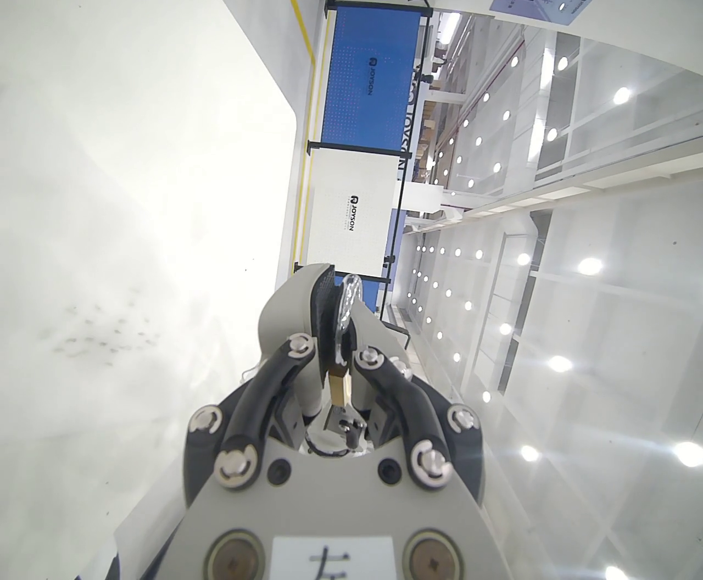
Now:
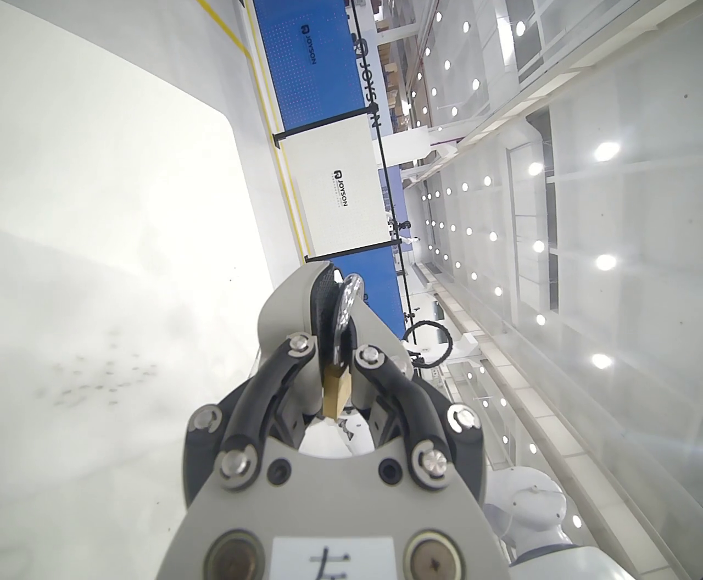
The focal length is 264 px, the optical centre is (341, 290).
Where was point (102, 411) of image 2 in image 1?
[95, 371]
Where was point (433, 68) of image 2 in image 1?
[465, 139]
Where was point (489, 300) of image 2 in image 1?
[445, 363]
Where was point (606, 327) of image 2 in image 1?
[542, 422]
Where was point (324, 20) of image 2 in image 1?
[392, 61]
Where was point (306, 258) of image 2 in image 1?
[296, 265]
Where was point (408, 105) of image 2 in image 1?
[433, 162]
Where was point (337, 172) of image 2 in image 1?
[354, 197]
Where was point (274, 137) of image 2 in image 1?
[309, 144]
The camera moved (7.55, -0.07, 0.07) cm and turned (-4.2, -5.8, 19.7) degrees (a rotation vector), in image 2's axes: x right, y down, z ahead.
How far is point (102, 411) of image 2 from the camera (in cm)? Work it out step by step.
Match in image 1: (95, 371)
Lens distortion: too large to triangulate
Estimated depth ≈ 23.8 cm
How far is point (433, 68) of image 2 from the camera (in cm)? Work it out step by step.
Match in image 1: (465, 139)
Lens distortion: too large to triangulate
Estimated depth ≈ 604.6 cm
